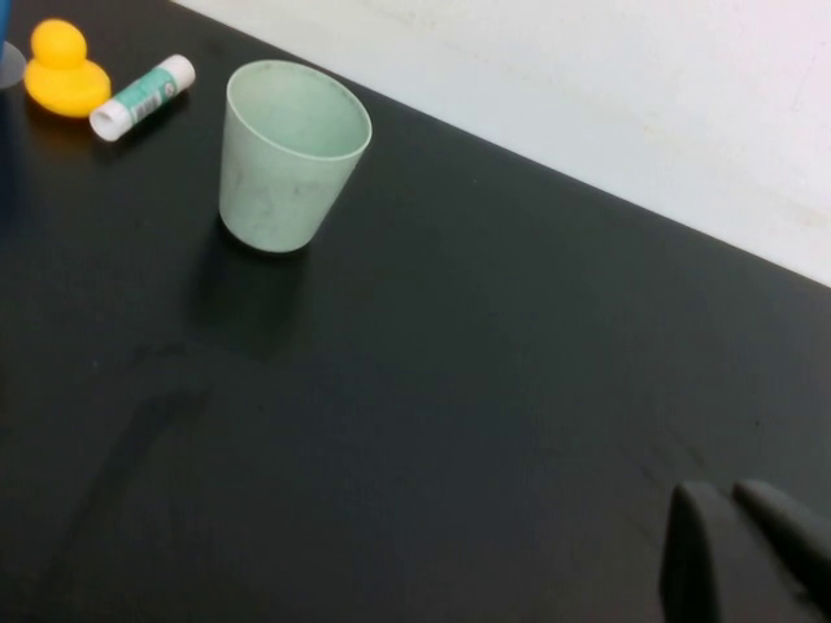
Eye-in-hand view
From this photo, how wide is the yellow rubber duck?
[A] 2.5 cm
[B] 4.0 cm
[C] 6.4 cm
B
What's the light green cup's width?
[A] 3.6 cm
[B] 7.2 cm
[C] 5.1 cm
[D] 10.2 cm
B
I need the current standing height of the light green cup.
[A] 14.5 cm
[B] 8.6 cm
B
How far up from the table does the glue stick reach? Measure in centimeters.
1.6 cm
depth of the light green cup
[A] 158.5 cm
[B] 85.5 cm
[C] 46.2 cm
C
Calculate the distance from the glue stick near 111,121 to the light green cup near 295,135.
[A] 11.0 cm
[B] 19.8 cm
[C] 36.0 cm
A
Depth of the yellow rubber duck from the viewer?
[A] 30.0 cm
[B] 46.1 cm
B
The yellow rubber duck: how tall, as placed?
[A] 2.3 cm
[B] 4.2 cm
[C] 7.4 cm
B
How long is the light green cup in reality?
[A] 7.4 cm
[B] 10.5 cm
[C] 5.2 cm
B
